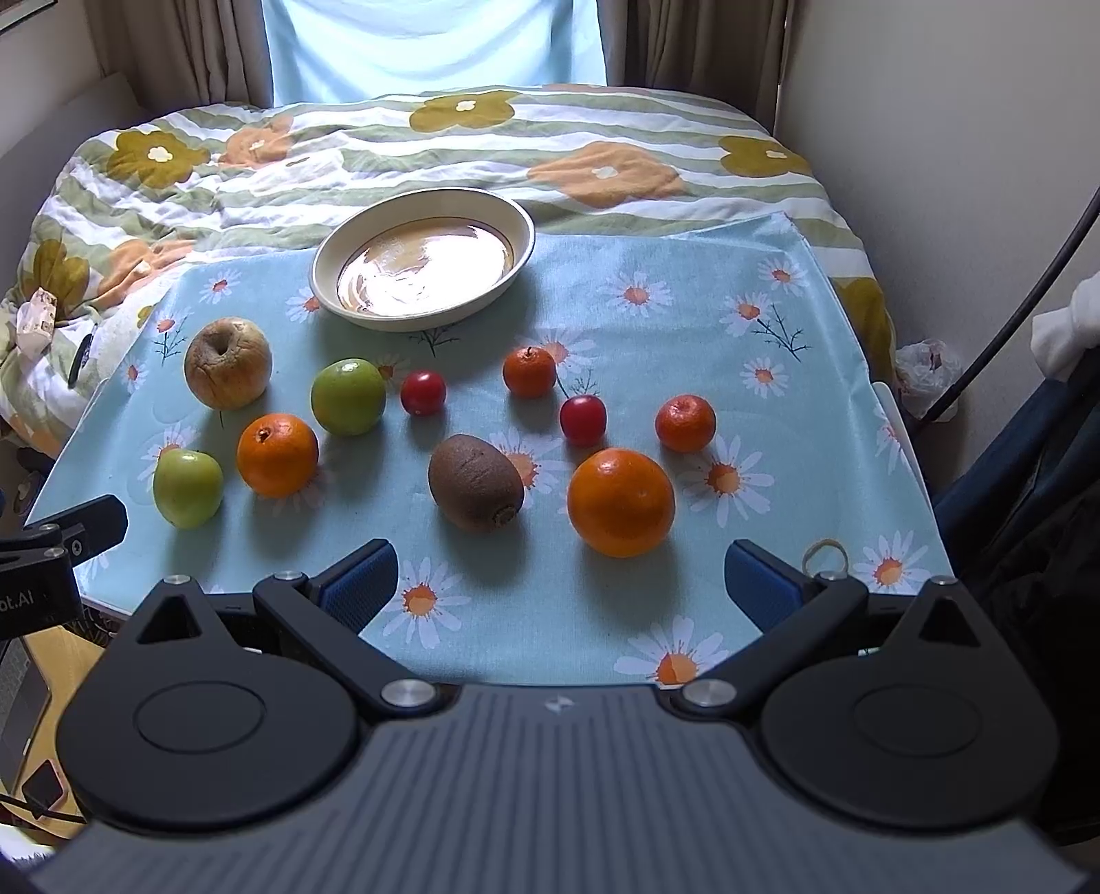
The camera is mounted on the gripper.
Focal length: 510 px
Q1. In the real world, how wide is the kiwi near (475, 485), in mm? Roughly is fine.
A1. Approximately 49 millimeters.

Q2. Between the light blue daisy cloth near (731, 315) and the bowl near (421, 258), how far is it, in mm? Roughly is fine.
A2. Approximately 284 millimeters.

